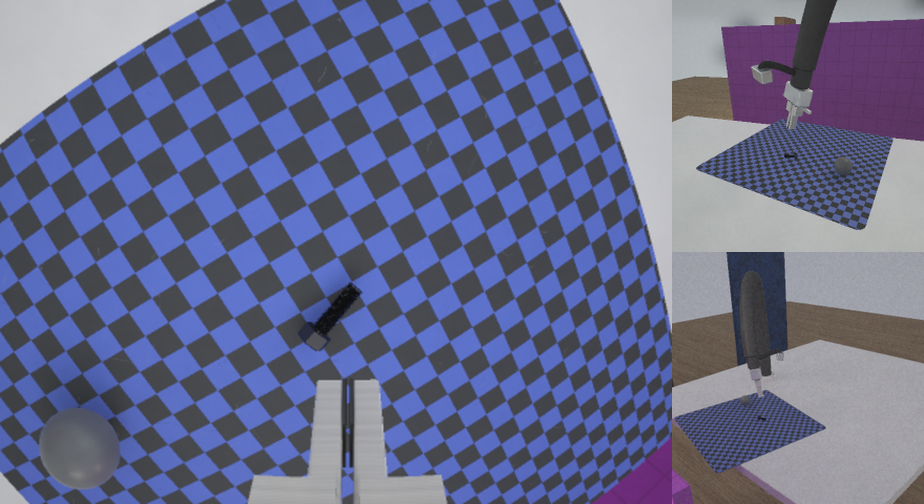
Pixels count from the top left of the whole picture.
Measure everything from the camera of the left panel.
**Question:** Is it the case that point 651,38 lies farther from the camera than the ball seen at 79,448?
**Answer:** yes

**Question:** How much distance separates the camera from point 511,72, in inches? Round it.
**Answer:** It's about 8 in away.

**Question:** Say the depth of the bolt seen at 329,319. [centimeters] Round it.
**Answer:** It's roughly 21 cm from the lens.

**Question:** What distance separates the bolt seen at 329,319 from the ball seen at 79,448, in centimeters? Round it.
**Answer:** Roughly 13 cm.

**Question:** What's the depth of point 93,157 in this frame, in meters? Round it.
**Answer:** Somewhere near 0.19 m.

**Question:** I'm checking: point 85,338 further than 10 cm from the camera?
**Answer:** yes

